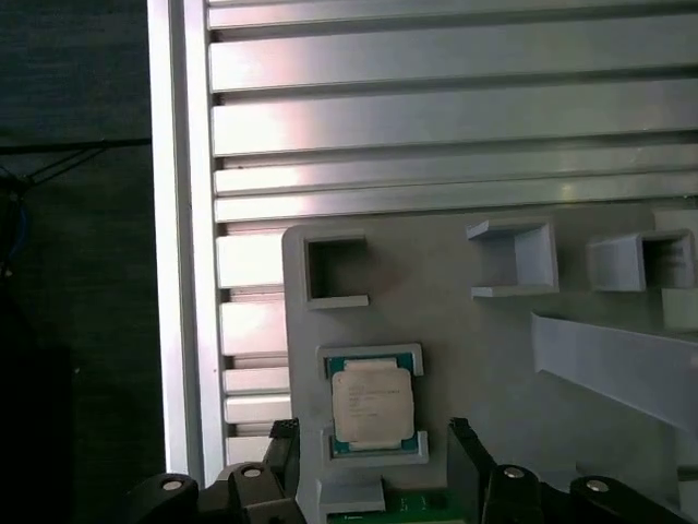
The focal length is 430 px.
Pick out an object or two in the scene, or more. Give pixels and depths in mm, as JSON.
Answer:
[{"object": "cpu", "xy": [371, 403], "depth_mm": 233}]

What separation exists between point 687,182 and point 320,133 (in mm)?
222

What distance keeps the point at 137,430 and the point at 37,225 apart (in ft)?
1.963

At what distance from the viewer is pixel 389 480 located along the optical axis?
9.68 inches

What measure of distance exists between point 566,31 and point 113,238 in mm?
1139

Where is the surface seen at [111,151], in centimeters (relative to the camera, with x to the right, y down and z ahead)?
(-62.2, -30.5, 113.6)

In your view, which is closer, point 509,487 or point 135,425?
point 509,487

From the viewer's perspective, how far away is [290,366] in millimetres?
250

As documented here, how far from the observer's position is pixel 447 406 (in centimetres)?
24.8

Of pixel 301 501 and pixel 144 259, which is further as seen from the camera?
pixel 144 259

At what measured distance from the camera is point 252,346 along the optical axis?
258mm

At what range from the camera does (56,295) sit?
1.116 m

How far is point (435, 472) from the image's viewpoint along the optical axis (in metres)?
0.246

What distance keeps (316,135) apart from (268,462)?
0.195 metres

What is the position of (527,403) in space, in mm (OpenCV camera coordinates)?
(104, 79, 247)

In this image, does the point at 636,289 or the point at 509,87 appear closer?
the point at 636,289

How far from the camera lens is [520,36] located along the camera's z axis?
261mm

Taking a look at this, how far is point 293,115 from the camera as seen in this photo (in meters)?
0.262
